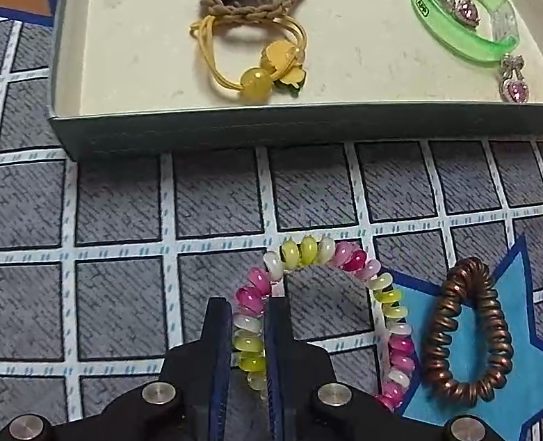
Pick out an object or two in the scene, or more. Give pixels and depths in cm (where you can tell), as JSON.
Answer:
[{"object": "yellow hair tie", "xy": [252, 59]}, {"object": "green-walled tray", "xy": [314, 135], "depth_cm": 17.2}, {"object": "green bangle", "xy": [464, 14]}, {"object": "copper spiral hair tie", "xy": [467, 330]}]

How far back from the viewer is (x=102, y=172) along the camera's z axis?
0.527 ft

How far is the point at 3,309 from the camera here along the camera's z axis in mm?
137

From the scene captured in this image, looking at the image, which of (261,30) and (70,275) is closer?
(70,275)

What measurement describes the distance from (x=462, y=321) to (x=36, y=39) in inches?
9.28

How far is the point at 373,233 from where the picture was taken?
0.567ft

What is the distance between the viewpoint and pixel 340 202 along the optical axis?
174 millimetres

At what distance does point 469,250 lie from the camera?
17.9 cm

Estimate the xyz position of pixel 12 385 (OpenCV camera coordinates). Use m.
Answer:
(-0.095, 0.062, 0.129)

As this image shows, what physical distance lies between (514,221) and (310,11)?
147mm

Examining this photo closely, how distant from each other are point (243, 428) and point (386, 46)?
0.612 ft

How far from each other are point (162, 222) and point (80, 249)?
3.3cm

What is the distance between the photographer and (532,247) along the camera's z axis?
18.6 centimetres

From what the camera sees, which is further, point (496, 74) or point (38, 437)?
point (496, 74)

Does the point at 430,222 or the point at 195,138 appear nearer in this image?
the point at 195,138

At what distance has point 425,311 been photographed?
0.548 feet

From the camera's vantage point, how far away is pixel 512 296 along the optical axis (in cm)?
17.6

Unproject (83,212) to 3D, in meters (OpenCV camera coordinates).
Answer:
(-0.072, -0.003, 0.154)
